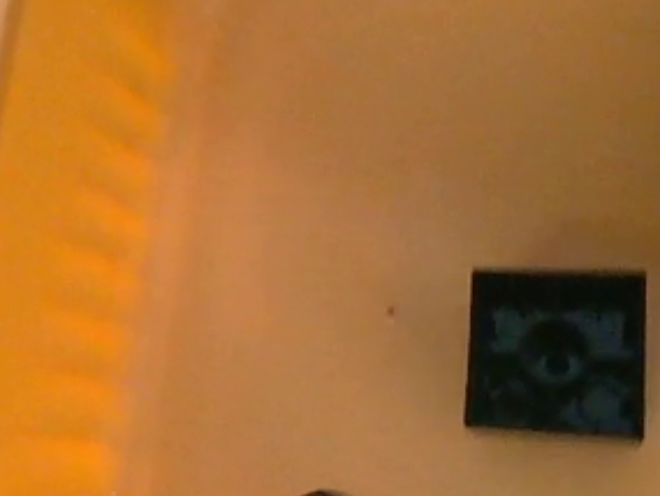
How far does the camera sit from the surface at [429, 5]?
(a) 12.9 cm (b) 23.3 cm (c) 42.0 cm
b
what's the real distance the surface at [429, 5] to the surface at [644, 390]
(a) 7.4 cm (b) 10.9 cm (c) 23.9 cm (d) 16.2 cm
b
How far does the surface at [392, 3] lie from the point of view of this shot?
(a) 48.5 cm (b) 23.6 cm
b
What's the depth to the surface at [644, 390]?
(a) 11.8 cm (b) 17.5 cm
b
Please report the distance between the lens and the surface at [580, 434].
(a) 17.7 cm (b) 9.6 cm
a
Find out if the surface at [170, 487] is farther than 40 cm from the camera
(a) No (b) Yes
a
